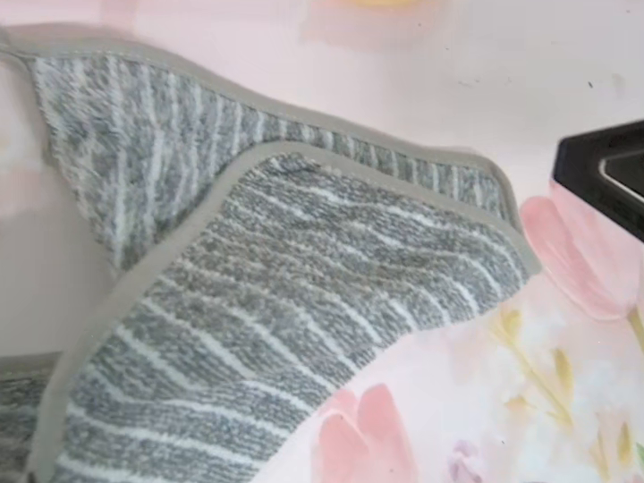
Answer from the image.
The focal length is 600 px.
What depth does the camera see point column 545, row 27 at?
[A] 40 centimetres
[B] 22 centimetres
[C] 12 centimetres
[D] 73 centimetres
[A] 40 centimetres
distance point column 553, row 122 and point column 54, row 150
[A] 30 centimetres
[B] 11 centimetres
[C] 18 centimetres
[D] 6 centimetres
[A] 30 centimetres
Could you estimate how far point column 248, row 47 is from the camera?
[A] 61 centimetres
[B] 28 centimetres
[B] 28 centimetres
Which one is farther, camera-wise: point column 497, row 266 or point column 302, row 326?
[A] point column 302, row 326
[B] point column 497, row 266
[B] point column 497, row 266
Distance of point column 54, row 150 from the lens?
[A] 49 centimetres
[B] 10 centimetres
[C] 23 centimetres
[C] 23 centimetres
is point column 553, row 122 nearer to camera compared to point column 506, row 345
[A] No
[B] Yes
[A] No
